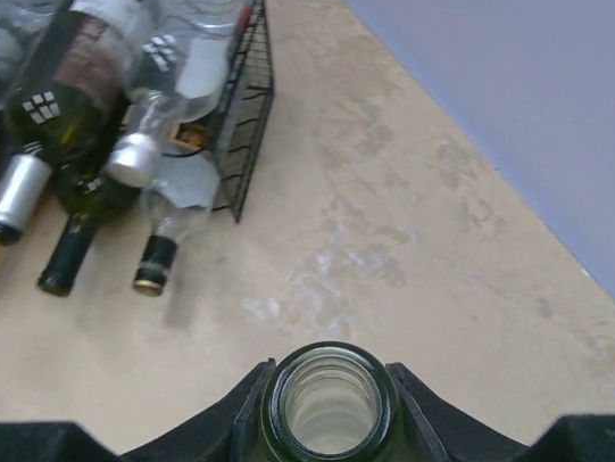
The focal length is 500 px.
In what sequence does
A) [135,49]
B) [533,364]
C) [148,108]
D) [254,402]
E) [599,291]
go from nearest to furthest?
[254,402] < [148,108] < [135,49] < [533,364] < [599,291]

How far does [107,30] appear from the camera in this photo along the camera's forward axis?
17.84 inches

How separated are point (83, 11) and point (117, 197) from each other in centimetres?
16.9

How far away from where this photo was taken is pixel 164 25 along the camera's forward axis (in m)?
0.43

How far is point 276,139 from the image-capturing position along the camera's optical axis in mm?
607

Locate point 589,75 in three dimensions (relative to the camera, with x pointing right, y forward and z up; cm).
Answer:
(25.6, 43.4, 14.1)

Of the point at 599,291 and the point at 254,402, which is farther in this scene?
the point at 599,291

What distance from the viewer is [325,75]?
657 mm

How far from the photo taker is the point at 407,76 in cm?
65.5

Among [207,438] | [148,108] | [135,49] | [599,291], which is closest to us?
[207,438]

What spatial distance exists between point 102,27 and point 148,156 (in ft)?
0.48

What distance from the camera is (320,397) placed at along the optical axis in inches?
4.39

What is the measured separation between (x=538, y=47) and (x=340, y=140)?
0.24 meters

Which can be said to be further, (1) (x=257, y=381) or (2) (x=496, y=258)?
(2) (x=496, y=258)

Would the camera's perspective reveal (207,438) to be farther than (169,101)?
No

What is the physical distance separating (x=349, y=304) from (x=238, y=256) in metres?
0.13

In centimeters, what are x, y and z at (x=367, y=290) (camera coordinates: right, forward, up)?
(6.4, 51.5, -6.3)

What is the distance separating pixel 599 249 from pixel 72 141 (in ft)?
1.72

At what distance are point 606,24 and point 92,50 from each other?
43.6 centimetres

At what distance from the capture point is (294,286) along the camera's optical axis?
51.9cm

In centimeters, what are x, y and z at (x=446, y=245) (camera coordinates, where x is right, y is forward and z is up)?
(15.4, 53.9, -1.6)

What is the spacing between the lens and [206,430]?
0.09 metres

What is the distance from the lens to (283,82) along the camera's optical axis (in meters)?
0.65
